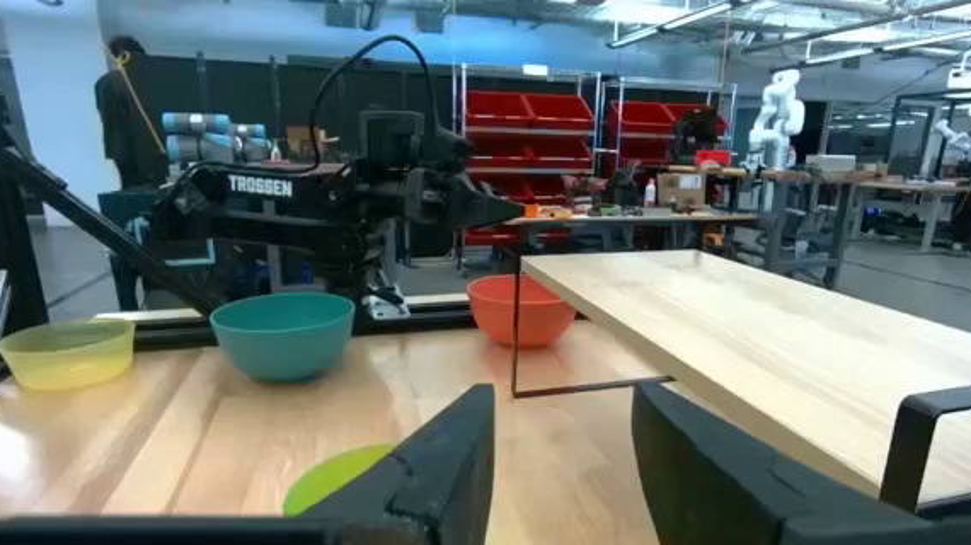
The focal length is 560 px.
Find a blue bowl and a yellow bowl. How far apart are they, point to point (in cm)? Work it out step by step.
Blue bowl: at (307, 339), depth ≈ 56.3 cm
Yellow bowl: at (65, 355), depth ≈ 56.5 cm
Offset across the image ≈ 25.2 cm
Depth offset = 56.5 - 56.3 = 0.2 cm
Total distance = √(offset across the image² + depth offset²) = √(25.2² + 0.2²) = 25.2 cm
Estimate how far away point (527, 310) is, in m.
0.656
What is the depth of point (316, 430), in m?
0.496
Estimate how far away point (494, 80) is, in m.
4.505
